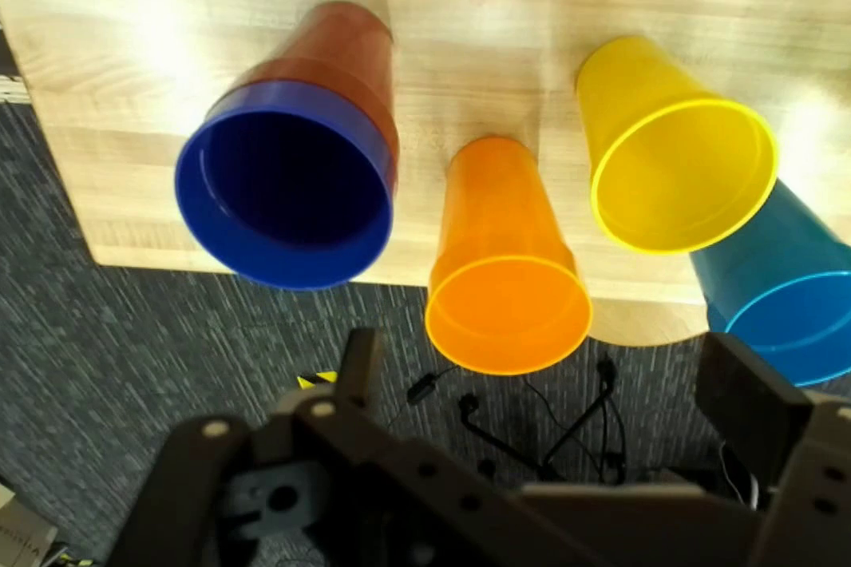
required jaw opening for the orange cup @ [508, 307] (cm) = 7.5
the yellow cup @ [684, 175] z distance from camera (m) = 0.332
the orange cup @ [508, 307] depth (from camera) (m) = 0.364
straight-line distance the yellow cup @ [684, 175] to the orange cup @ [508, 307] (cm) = 12.6
